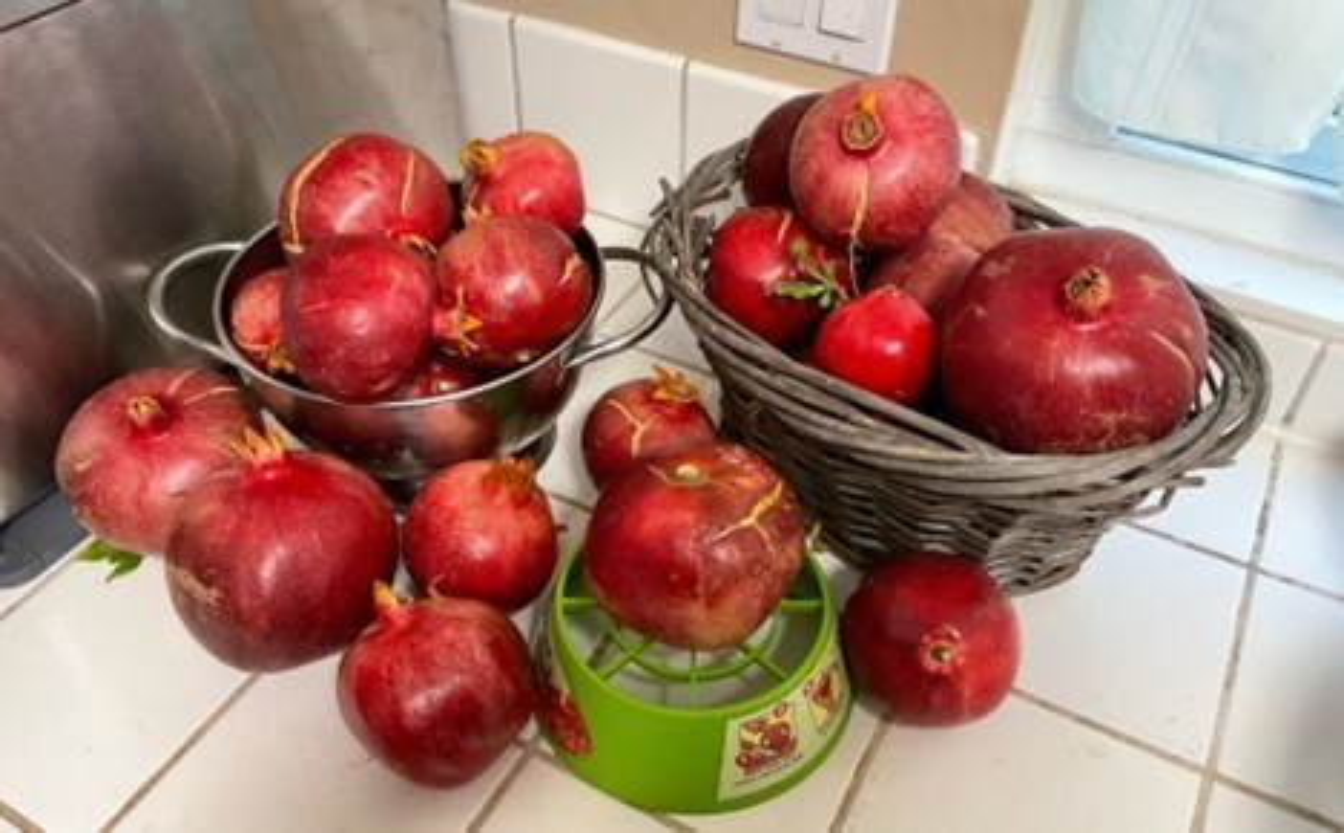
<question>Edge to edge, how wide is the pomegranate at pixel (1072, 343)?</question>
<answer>Maybe 13.5cm.</answer>
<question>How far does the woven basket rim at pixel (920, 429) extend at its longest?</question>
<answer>I'd put the woven basket rim at pixel (920, 429) at 32.3cm.</answer>
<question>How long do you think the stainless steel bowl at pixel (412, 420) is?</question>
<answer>close to 28.9cm</answer>
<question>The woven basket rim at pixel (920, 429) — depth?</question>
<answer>About 78.2cm.</answer>
